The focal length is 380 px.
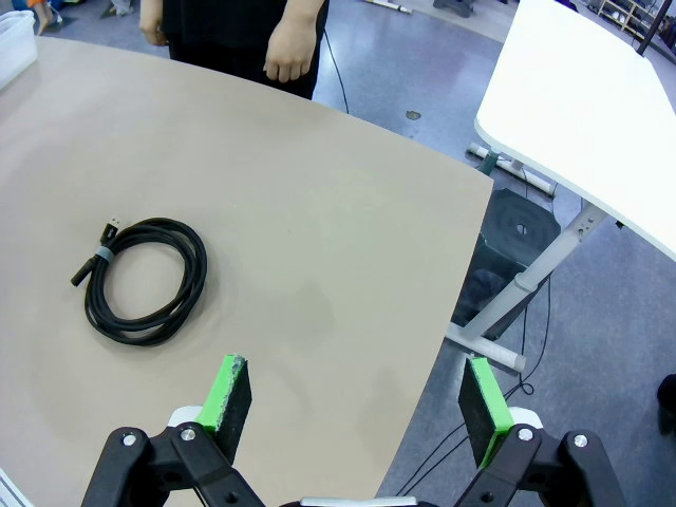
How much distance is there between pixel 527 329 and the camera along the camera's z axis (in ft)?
4.414

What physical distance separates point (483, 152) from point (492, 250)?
0.974 m

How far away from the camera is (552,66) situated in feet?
2.339

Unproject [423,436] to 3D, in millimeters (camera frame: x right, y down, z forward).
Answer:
(276, 570, 1130)

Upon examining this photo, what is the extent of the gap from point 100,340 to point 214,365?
0.122 meters

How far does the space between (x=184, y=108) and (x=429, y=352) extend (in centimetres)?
45.4

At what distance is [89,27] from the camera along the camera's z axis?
85.68 inches

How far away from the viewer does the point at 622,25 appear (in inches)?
133.50

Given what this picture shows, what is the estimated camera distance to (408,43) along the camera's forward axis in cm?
233.7

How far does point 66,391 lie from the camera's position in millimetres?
282

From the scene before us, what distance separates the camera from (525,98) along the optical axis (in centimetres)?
60.5

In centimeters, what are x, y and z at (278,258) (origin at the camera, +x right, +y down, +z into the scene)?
(-6.1, -0.4, 38.0)

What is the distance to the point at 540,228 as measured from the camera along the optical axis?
1.066 m

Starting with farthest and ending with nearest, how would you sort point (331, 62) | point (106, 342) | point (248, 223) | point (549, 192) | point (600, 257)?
1. point (331, 62)
2. point (549, 192)
3. point (600, 257)
4. point (248, 223)
5. point (106, 342)

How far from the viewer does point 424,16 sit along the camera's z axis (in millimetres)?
2640

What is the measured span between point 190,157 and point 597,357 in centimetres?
163.5

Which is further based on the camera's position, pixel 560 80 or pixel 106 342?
pixel 560 80

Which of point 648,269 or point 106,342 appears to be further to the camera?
point 648,269

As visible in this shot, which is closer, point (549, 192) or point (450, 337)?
point (450, 337)

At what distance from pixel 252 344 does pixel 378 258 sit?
0.155m

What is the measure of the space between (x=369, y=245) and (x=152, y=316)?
228 millimetres

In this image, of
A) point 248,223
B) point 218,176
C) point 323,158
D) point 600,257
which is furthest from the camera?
point 600,257

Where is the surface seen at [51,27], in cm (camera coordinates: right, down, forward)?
(-264.0, -215.2, 223.1)
